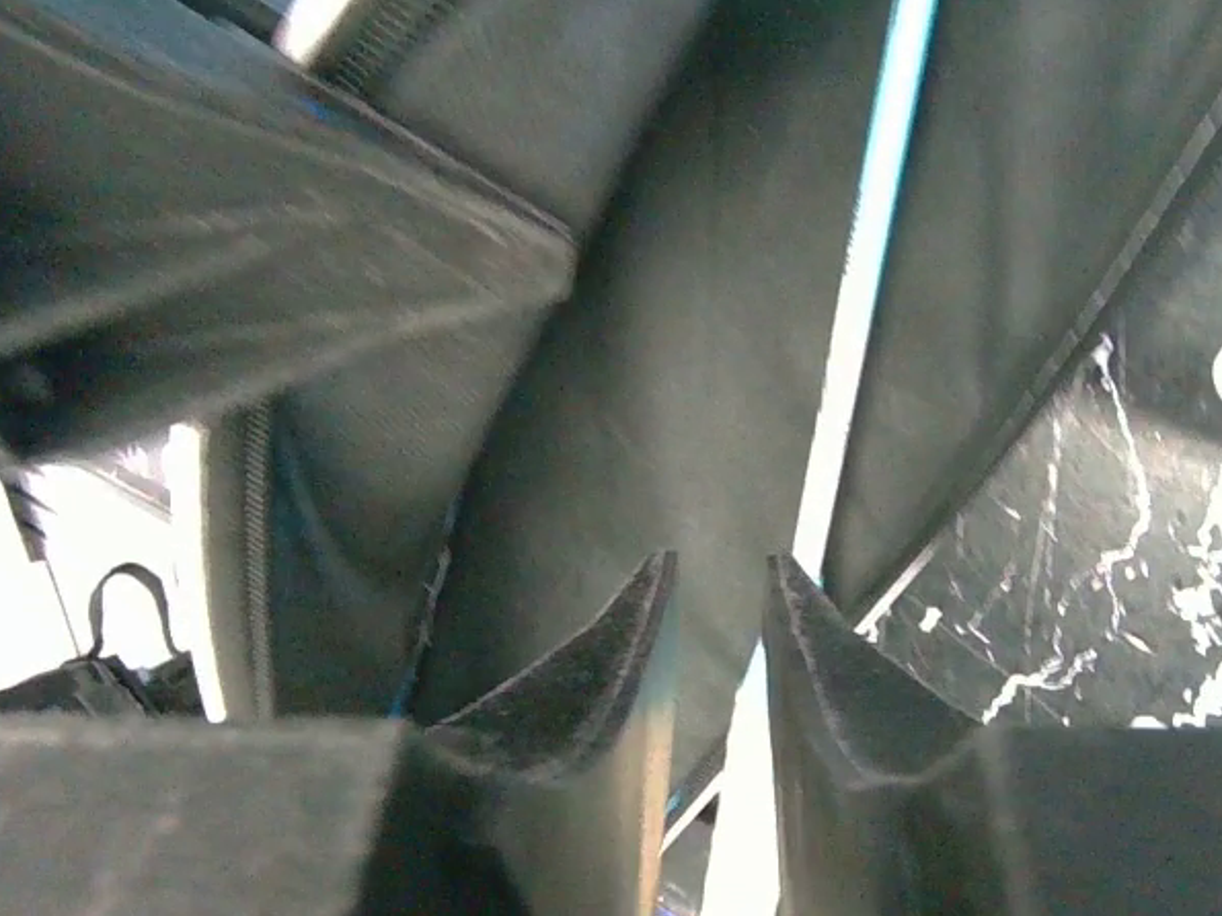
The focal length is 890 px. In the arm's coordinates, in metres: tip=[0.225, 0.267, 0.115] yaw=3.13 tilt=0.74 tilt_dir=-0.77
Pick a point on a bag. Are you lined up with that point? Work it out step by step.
Bag: pixel (91, 684)
Going straight down, the gripper lands at: (949, 409)
Gap right in the image ~ -0.363 m
Gap up in the image ~ -0.179 m
Image right, in the arm's axes = (cos(yaw), sin(yaw)) = (cos(3.13), sin(3.13)) = (-1.000, 0.012)
Image up, in the arm's axes = (-sin(yaw), cos(yaw)) = (-0.012, -1.000)
Move = gap right * image right + gap up * image up = -0.363 * (-1.000, 0.012) + (-0.179) * (-0.012, -1.000) = (0.365, 0.175) m
New position = tip + move = (0.225, 0.267) + (0.365, 0.175) = (0.590, 0.442) m
Length of the move = sqrt(0.365**2 + 0.175**2) = 0.405 m
Lined up (within 0.02 m)? 0.405 >= 0.02, so no
